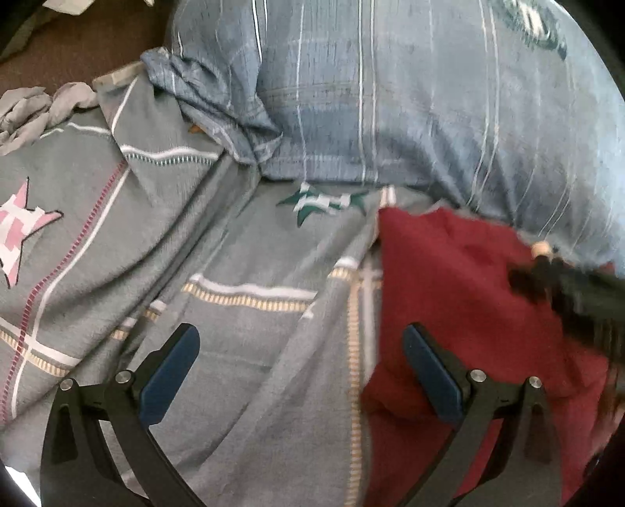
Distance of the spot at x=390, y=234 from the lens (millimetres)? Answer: The camera is 167 mm from the spot at x=390, y=234.
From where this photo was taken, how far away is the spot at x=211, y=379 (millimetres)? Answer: It's 122 mm away.
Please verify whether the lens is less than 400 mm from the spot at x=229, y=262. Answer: Yes
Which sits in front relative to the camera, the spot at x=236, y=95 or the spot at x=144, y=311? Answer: The closer one is the spot at x=144, y=311.
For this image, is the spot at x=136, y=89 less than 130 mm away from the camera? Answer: No
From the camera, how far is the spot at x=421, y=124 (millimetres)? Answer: The camera is 202 mm from the spot at x=421, y=124.
